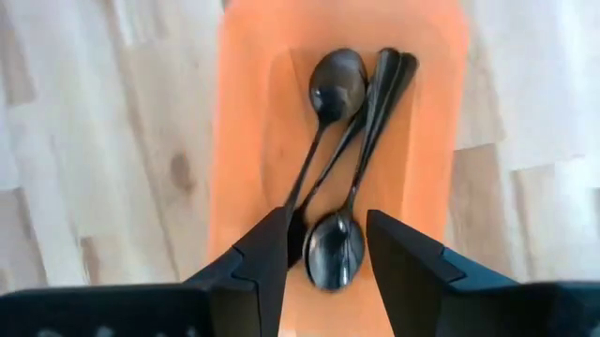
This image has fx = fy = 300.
**how far from the black spoons at column 364, row 150 are the gripper tips right now
(Unit: cm)**
approx. 12.0 centimetres

**Quick one: is the orange bin at column 246, row 140 leftward of the tool tip?**
yes

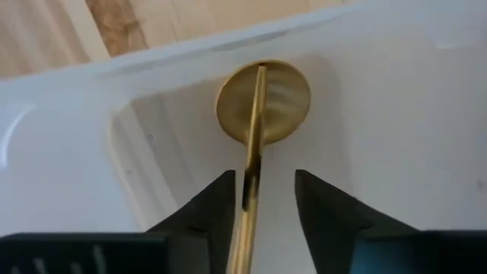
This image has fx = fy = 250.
**how far from the spoon at column 261, row 114 are the gripper tips right now
(Unit: cm)**
approx. 3.1 centimetres

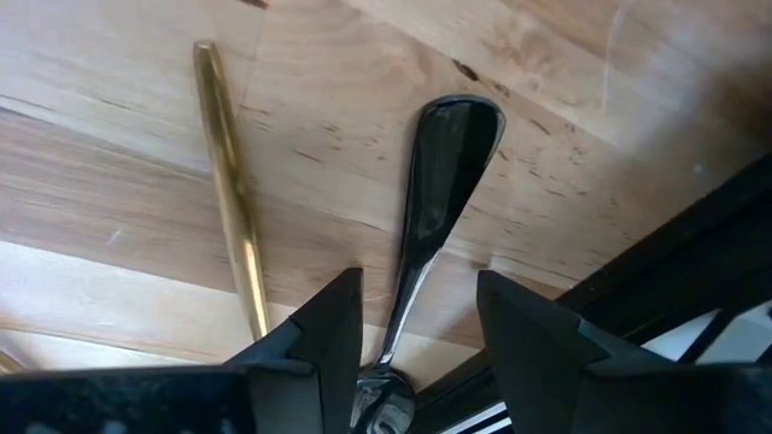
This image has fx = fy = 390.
**how far from the black spoon at column 440, row 206 are the gripper tips right now
(Unit: cm)**
approx. 2.8 centimetres

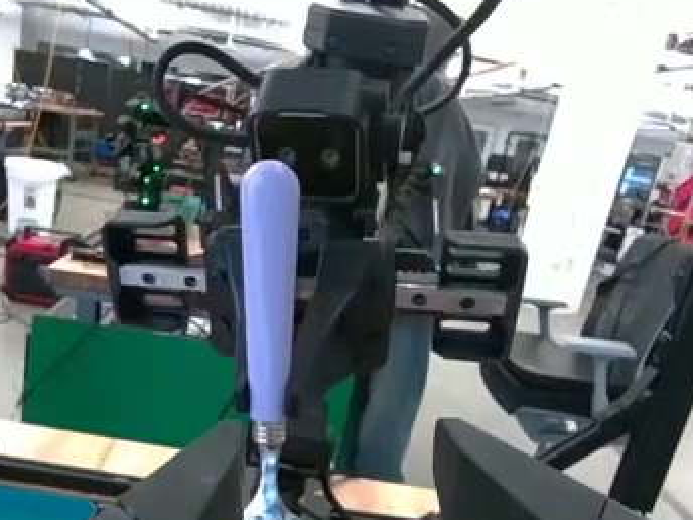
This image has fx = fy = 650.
**how far from the purple-handled utensil at column 266, row 295 are the gripper tips right now
(Unit: cm)**
approx. 11.3 centimetres

